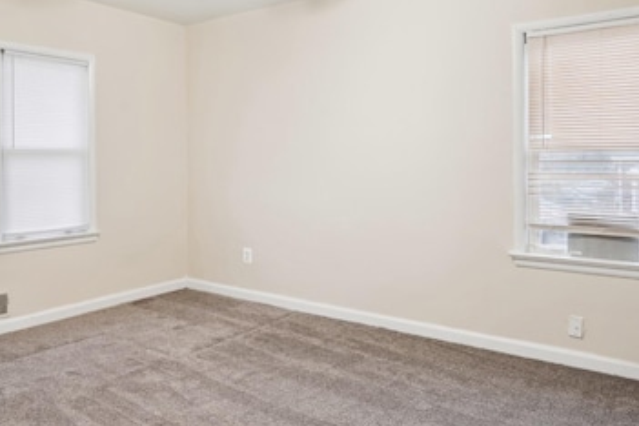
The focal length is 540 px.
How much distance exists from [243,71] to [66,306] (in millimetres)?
2467

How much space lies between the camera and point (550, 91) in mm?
3469

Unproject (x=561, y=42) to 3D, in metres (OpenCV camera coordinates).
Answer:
(1.47, -1.06, 3.39)

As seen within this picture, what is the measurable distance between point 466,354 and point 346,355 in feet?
2.52

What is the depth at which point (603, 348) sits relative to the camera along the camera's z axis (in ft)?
11.3

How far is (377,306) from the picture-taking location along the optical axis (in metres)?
4.20

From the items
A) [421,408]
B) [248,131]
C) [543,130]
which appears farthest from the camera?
[248,131]

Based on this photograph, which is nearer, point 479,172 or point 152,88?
point 479,172

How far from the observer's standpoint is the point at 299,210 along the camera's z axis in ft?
14.8

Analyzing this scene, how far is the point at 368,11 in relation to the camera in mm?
3977

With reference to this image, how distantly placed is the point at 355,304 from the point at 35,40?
3194 mm

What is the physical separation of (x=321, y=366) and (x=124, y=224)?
2.25m

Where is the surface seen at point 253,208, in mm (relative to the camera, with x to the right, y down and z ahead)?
(-601, -52, 4782)

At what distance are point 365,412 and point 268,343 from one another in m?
1.12

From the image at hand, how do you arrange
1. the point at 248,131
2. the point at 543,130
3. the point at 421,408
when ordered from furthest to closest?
the point at 248,131
the point at 543,130
the point at 421,408

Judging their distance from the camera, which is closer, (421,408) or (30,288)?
(421,408)

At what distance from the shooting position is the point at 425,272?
396cm

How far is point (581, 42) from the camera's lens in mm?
3334

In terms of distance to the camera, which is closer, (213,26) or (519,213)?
(519,213)

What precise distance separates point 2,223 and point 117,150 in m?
1.13

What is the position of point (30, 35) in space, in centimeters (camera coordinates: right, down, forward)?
(-220, -134, 374)

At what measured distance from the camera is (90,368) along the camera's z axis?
3.25 metres

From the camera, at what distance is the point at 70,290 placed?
423 centimetres
